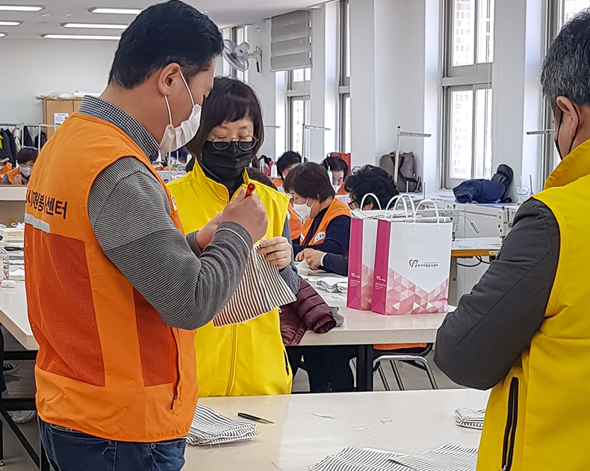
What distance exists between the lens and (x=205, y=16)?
4.18ft

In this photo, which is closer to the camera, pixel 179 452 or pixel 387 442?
pixel 179 452

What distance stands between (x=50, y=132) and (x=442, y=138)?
31.7 feet

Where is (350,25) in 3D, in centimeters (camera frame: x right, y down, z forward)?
(62, -234, 891)

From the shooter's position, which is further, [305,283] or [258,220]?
[305,283]

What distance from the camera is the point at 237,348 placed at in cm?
204

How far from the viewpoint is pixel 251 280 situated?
1.84 metres

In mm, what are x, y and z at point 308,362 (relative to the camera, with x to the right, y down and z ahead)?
(61, 558, 3498)

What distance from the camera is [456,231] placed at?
6.42 meters

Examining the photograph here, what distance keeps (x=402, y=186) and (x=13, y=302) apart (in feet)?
18.3

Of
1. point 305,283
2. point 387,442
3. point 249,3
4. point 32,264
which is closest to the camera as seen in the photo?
point 32,264

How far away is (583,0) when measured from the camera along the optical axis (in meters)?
6.34

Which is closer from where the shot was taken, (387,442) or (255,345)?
(387,442)

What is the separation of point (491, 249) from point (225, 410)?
3616 millimetres

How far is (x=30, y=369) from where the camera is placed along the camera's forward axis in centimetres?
488

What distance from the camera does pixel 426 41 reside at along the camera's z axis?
7938 mm

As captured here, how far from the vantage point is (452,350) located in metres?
1.11

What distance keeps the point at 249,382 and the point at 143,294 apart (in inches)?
37.9

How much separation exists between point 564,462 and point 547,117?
578 cm

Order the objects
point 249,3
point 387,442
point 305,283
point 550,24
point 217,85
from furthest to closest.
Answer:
1. point 249,3
2. point 550,24
3. point 305,283
4. point 217,85
5. point 387,442

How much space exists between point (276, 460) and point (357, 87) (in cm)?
757

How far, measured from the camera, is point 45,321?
1.20 meters

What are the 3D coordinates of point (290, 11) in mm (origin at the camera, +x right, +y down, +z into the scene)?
(-64, -2936, 10484)
